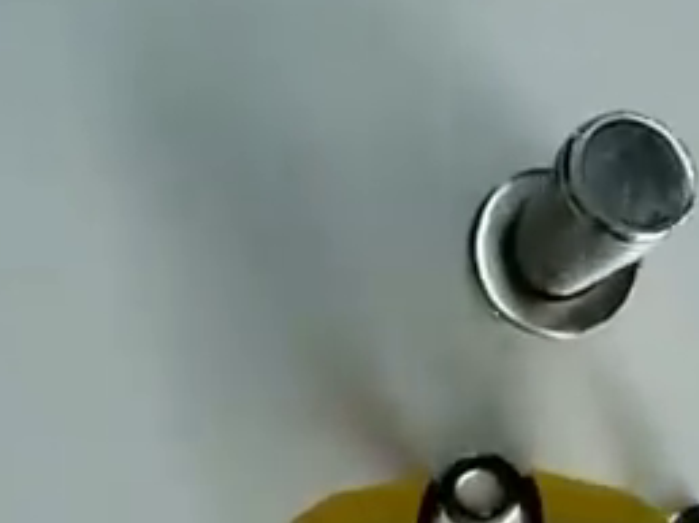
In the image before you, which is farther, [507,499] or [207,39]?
[207,39]

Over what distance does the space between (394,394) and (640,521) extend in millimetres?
64

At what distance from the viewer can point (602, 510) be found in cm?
8.5

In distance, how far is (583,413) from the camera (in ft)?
0.405

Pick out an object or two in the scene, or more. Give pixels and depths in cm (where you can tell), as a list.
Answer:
- small silver ring washer (478, 491)
- upright threaded metal stud (589, 215): 6.7 cm
- white round table (223, 63): 15.2 cm

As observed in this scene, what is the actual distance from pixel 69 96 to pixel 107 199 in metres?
0.040

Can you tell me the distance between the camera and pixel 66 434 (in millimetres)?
141

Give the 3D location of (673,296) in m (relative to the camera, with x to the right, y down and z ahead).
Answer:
(0.078, 0.010, 0.124)

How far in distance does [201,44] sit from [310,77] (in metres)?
0.036

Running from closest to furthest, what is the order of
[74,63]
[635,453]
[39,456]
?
[635,453]
[39,456]
[74,63]

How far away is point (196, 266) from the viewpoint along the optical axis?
0.470ft

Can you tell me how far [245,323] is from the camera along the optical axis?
0.456 feet

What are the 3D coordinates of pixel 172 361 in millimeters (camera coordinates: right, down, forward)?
(-46, 25, 140)

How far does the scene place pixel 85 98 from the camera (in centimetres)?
15.8

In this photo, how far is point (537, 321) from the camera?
11.4 cm

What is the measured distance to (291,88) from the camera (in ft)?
0.485

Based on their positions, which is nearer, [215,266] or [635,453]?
[635,453]

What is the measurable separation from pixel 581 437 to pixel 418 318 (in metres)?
0.048
